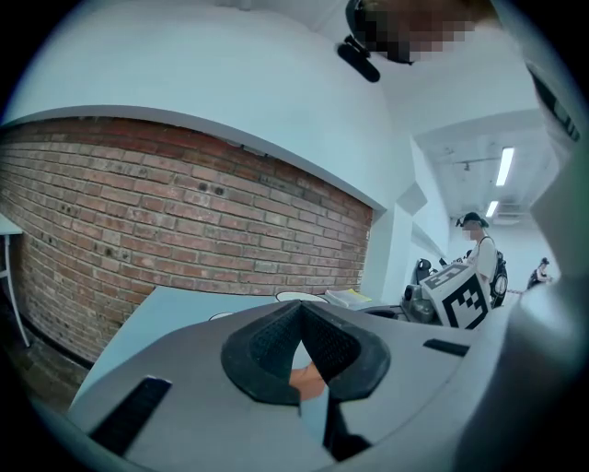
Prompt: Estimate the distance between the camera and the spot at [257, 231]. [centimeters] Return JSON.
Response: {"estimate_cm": 61.2}

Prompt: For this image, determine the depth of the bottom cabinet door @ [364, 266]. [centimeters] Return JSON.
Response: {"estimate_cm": null}

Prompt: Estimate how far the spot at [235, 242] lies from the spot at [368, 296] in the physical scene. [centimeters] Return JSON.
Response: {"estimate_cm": 95.7}

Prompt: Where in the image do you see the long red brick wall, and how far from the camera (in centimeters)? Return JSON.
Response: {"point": [183, 221], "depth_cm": 46.1}

